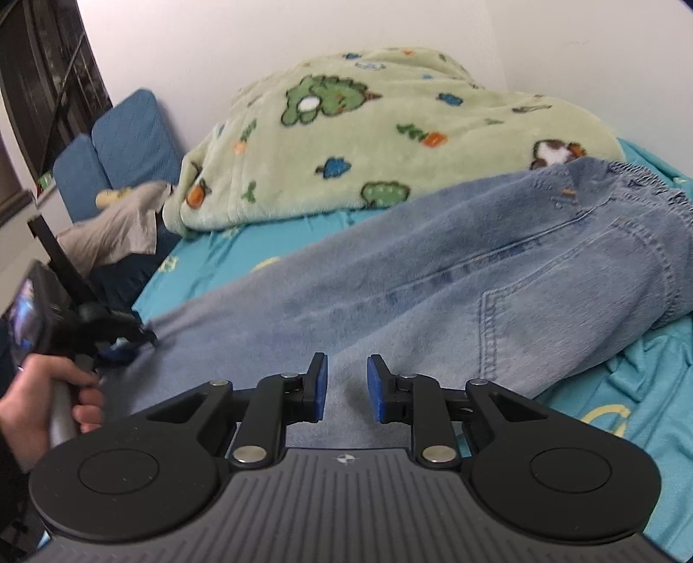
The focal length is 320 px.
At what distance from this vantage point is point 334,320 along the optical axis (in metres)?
0.26

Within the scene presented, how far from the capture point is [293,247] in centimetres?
45.0

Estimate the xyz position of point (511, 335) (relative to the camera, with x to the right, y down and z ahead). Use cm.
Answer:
(9.7, 3.1, 17.3)

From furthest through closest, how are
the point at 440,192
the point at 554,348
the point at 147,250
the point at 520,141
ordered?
the point at 147,250
the point at 520,141
the point at 440,192
the point at 554,348

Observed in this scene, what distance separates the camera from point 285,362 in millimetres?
247

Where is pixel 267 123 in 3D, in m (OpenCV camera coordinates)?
(-0.155, -0.308, 0.558)

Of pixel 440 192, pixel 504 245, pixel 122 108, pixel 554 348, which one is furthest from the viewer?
pixel 122 108

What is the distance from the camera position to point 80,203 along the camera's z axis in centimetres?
98.2

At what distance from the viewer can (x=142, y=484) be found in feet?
0.13

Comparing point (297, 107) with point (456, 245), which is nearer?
point (456, 245)

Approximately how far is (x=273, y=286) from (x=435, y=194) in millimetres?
177

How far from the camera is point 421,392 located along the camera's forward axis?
0.09m

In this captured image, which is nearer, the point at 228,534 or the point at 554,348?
the point at 228,534

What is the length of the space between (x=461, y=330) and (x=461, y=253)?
0.270 ft

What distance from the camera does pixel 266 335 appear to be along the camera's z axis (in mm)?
270

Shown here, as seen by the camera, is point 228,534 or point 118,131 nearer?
point 228,534

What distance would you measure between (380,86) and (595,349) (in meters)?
0.59

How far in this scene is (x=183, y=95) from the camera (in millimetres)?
927

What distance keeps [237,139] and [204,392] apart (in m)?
0.62

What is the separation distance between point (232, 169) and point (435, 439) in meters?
0.61

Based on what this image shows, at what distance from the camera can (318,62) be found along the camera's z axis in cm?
65.8

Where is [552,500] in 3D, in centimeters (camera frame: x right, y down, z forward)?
(3.5, 3.8, 3.8)

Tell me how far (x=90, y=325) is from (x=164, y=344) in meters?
0.09
